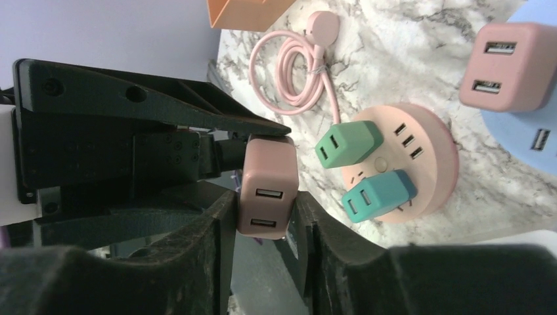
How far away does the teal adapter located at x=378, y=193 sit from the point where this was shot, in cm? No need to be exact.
21 centimetres
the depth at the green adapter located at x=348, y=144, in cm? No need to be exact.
23 centimetres
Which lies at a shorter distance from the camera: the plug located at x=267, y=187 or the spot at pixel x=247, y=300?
the plug located at x=267, y=187
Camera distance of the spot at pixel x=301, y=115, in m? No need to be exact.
0.41 metres
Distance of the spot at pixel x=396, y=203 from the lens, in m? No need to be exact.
0.22 metres
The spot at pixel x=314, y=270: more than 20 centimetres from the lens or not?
no
